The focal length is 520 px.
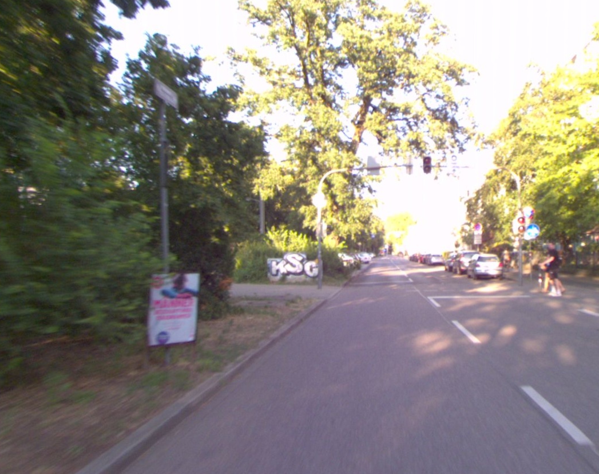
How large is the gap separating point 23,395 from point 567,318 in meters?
11.1

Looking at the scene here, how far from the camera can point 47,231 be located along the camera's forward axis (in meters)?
5.11

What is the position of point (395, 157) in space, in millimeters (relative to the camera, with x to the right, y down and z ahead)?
(6432, -5074, 33247)

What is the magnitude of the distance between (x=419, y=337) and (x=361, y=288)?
14.9 meters

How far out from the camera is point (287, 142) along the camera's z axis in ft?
96.8

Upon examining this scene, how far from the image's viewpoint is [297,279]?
2651 centimetres

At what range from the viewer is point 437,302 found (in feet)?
53.7

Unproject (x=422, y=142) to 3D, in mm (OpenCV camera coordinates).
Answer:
(8278, -6174, 33486)

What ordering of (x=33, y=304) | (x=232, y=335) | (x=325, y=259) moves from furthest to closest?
(x=325, y=259) → (x=232, y=335) → (x=33, y=304)

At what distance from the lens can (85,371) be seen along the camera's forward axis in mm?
6909

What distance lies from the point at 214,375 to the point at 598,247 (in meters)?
29.4

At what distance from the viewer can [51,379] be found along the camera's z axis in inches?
259

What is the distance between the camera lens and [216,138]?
34.5 ft

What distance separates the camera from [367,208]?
3332cm

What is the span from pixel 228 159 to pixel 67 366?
5407mm

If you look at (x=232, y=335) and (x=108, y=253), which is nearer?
(x=108, y=253)

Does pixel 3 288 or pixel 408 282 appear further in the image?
pixel 408 282

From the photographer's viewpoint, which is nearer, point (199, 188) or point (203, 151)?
point (203, 151)

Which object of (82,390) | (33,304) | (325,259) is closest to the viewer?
(33,304)

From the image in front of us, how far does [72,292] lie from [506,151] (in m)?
31.9

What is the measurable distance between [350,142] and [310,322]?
22.8 meters

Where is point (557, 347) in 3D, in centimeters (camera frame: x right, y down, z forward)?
(449, 189, 833)

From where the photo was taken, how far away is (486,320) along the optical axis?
39.2ft
